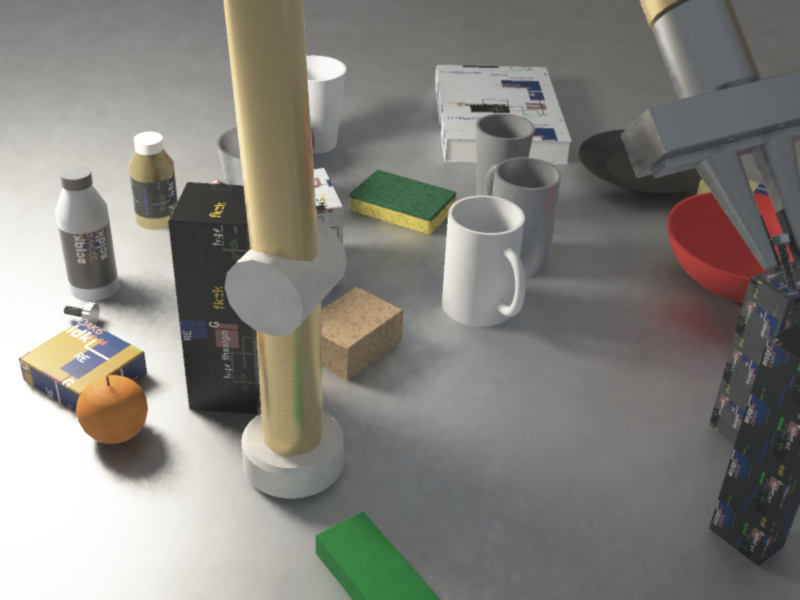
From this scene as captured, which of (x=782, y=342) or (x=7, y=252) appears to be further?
(x=7, y=252)

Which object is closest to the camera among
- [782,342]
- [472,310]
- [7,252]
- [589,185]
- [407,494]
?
[782,342]

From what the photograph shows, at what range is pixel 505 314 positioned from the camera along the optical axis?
1035 mm

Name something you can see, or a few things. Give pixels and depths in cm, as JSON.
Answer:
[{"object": "book", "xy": [494, 95], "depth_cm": 144.2}, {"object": "bolt", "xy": [785, 261], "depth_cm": 60.3}]

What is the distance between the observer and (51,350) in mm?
961

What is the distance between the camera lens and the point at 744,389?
898mm

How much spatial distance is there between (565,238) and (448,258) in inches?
8.68

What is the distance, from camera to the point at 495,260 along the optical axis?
1015 millimetres

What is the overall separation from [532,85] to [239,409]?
751mm

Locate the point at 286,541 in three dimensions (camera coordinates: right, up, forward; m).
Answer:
(-0.090, -0.192, 0.822)

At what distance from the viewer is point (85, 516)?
0.835 m

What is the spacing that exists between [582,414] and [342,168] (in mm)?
519

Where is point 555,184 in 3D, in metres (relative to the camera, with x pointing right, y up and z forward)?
(0.163, 0.121, 1.084)

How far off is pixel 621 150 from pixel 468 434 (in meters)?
0.601

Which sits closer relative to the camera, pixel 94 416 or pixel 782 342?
pixel 782 342

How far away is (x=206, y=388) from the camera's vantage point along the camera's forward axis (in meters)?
0.926

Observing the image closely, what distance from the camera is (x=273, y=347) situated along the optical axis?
0.787 metres

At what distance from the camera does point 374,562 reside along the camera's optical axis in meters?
0.778
